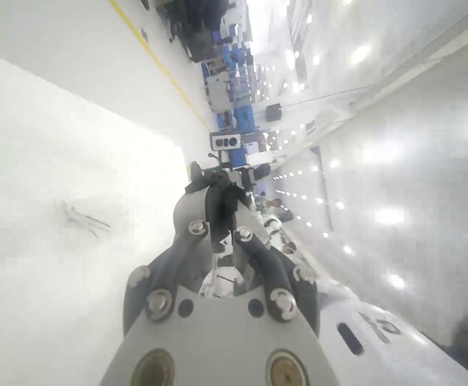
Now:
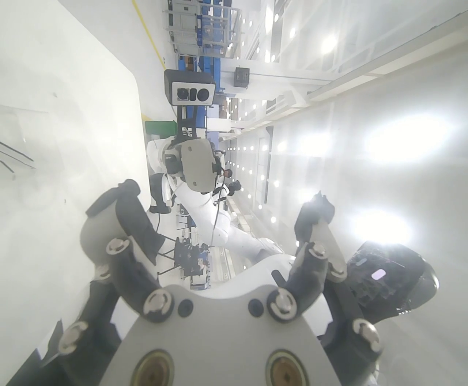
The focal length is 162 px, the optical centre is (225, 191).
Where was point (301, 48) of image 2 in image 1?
[329, 68]
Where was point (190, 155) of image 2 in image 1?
hidden
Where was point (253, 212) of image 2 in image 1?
[318, 242]
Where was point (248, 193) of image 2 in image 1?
[306, 220]
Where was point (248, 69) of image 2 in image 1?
[278, 104]
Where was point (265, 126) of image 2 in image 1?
[309, 148]
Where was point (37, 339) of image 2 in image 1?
hidden
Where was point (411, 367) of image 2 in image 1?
out of view
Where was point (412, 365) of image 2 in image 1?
out of view
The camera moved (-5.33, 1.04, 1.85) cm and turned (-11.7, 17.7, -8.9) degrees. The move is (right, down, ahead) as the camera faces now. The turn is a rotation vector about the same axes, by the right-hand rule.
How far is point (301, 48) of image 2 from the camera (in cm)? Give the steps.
In image 1: (329, 68)
Lens distortion: small
Without the rotation = (329, 68) rotated by (11.7, -17.7, 8.9) degrees = (299, 49)
Disparity in x = 299 - 301 = -2 px, too small to triangulate
Depth ≈ 435.4 cm
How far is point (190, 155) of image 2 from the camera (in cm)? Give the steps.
In image 1: hidden, so can't triangulate
Depth ≈ 22.3 cm
